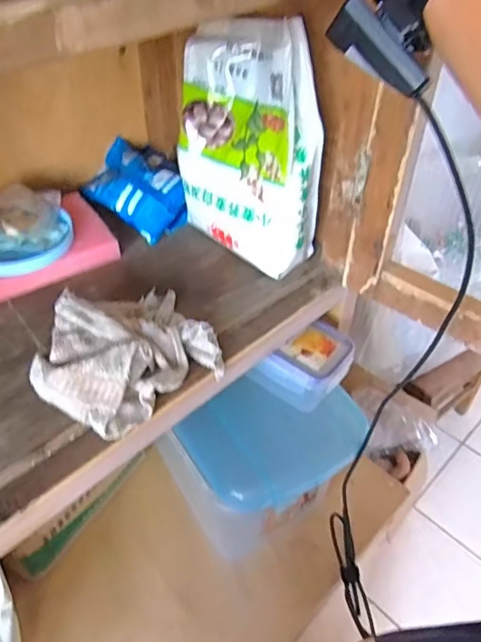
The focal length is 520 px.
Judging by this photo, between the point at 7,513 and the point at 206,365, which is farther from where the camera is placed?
the point at 206,365

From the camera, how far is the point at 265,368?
22.28 inches

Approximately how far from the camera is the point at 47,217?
1.928ft

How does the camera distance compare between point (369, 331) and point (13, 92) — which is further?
point (369, 331)

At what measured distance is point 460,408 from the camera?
163.1 centimetres

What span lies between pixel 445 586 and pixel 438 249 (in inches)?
35.10

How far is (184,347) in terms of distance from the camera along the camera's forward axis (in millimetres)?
479

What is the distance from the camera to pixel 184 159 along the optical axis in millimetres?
587

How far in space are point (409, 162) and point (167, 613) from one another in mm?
551

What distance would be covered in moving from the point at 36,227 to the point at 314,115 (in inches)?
12.72

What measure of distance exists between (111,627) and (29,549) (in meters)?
0.130

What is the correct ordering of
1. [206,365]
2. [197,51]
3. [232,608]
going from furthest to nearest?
[232,608] > [197,51] > [206,365]

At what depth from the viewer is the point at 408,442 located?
133.7 centimetres

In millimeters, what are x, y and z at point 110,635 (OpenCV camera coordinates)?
(-148, 357, 585)

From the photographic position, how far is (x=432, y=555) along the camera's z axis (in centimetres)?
133.2

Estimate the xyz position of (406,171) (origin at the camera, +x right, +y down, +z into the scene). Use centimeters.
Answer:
(14.6, -13.1, 45.5)

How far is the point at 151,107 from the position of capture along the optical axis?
69.8 centimetres

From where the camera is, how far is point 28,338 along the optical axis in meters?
0.508

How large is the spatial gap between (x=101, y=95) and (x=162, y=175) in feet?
0.389

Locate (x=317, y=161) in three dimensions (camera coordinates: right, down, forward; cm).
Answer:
(7.7, -15.9, 51.9)

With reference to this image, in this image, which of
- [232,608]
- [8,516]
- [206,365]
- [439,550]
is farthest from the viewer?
[439,550]

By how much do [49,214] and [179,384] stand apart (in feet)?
0.899

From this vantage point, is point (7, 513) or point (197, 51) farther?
point (197, 51)
